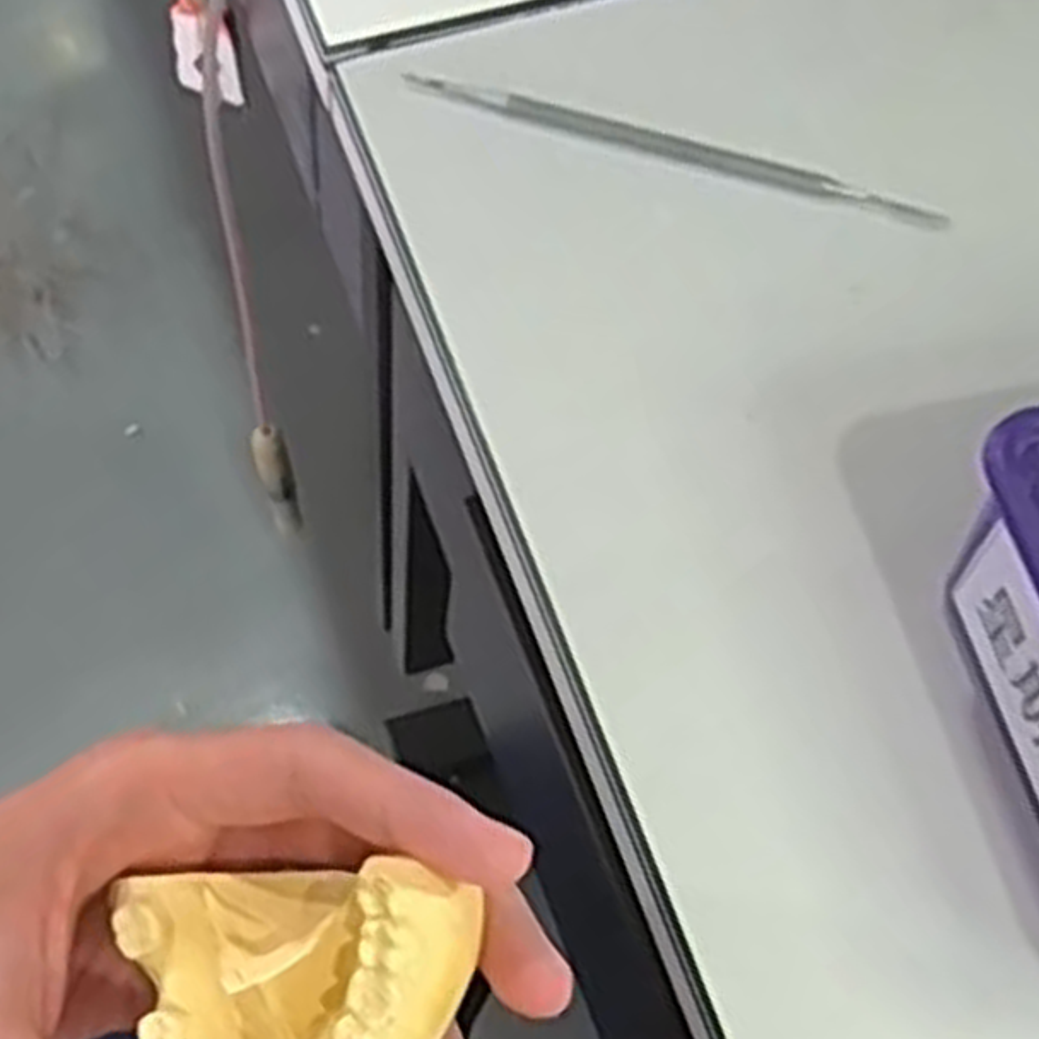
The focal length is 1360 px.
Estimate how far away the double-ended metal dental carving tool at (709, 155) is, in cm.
41.7
